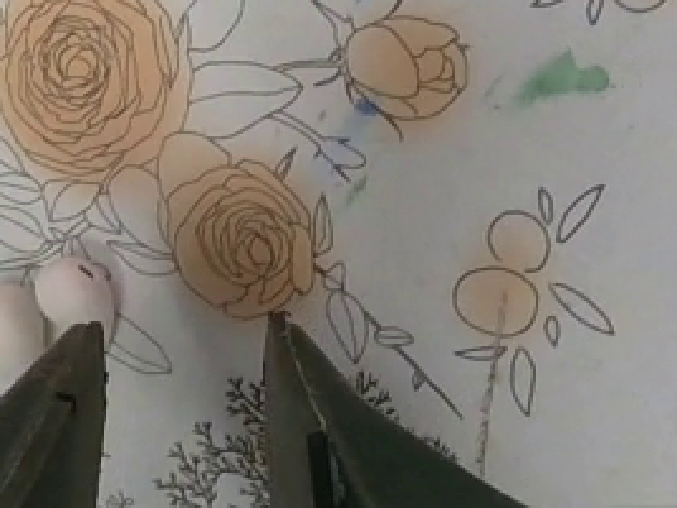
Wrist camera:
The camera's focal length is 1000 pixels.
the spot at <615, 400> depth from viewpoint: 15.8 centimetres.
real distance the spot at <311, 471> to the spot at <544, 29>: 8.3 centimetres.
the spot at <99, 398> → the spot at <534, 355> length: 6.7 centimetres.
